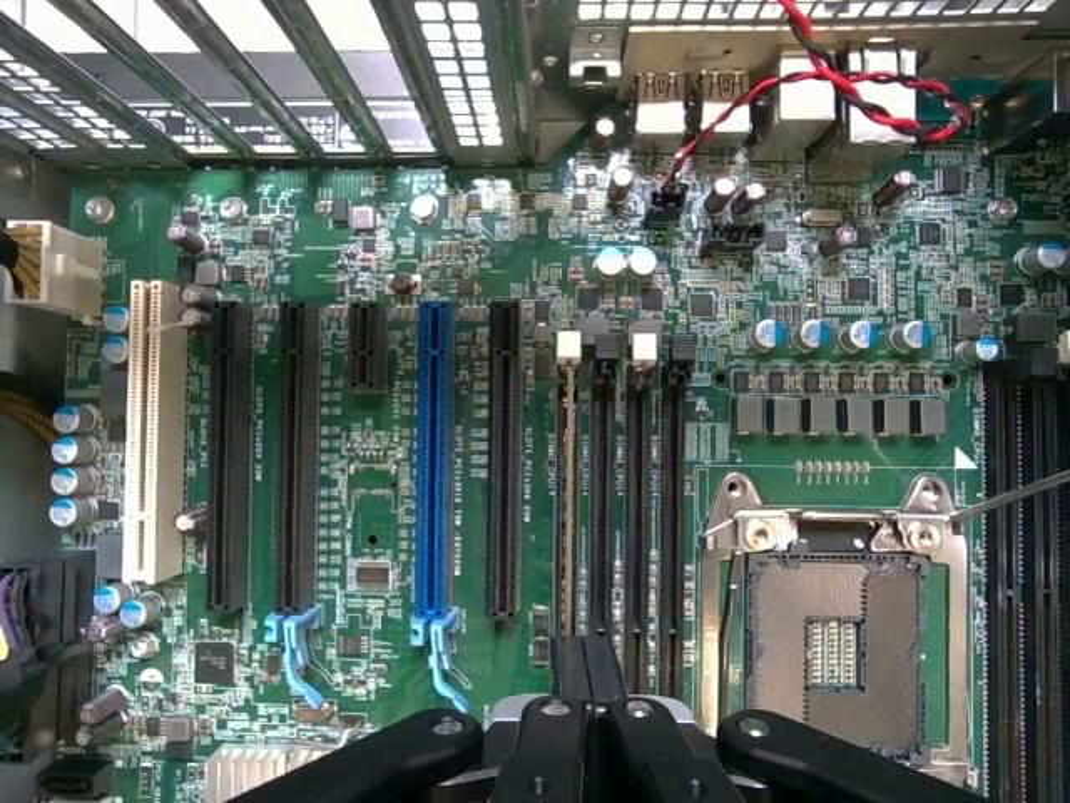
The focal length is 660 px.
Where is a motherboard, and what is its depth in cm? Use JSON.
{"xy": [440, 422], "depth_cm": 19.2}
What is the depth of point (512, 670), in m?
0.195
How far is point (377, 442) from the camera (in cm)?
19.8
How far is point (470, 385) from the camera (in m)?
0.198
